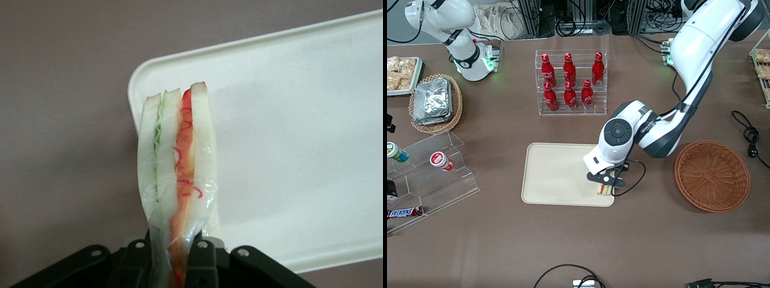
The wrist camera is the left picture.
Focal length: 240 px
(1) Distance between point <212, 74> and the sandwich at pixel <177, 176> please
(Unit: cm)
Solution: ~15.4 cm
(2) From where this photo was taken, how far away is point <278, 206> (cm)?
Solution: It's roughly 27.8 cm from the lens.
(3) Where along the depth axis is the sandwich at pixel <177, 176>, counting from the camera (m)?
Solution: Roughly 0.133 m.
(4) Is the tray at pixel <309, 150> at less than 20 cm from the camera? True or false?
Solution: false
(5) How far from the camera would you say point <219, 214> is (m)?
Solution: Point <219, 214> sits about 0.279 m away.
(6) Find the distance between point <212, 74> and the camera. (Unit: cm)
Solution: 25.5 cm from the camera.
